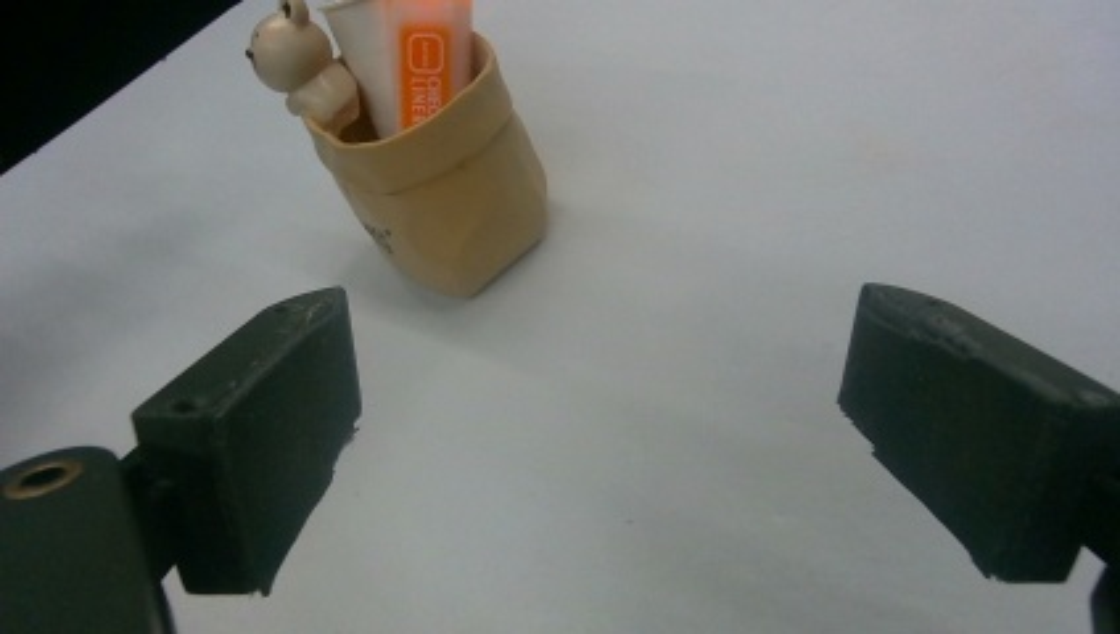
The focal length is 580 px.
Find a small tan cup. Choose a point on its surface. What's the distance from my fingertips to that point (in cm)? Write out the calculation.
Where the fingertips would meet: pixel (604, 350), depth ≈ 11.2 cm
Small tan cup: pixel (442, 183), depth ≈ 18.7 cm
Forward = object depth − fingertip depth = 18.7 − 11.2 = 7.5 cm
Right of the fingertips ≈ -4.7 cm
Down from the fingertips ≈ -5.0 cm
Straight-line distance = √(forward² + right² + down²) = √(7.5² + (-4.7)² + (-5.0)²) = 10.2 cm
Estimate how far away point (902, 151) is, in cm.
22.2
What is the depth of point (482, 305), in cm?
22.7
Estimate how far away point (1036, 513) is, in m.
0.066
